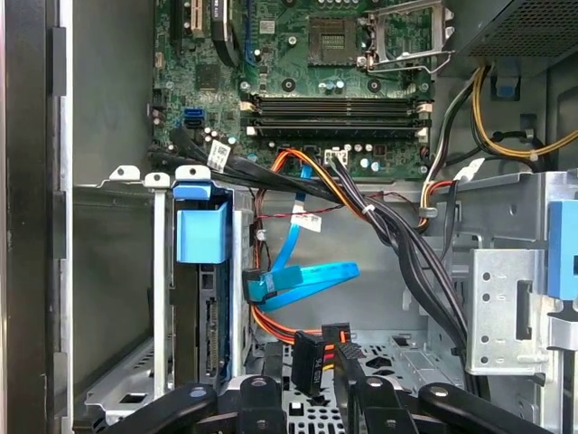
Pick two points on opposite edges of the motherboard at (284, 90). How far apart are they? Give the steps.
Physical size ≈ 24.1 cm
Opposite edges: (153, 90), (432, 90)
Size in pixels = 432 - 153 = 279 px
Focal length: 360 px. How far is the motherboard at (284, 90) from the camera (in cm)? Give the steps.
Depth = focal length × physical size / size in pixels = 360 × 24.1 / 279 = 31.1 cm
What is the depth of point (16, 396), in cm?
16.2
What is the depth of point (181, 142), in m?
0.264
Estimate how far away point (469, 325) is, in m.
0.174
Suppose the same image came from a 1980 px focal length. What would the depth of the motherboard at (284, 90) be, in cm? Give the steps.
Depth = focal length × physical size / size in pixels = 1980 × 24.1 / 279 = 171.0 cm
